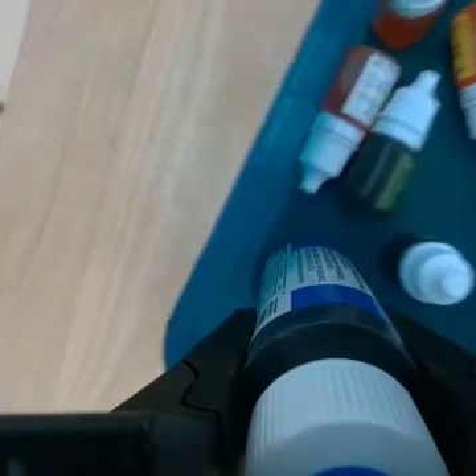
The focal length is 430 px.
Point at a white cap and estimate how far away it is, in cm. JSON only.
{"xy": [335, 417], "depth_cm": 5.6}
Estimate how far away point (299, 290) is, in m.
0.088
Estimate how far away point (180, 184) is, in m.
0.159
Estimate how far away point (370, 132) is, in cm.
13.9
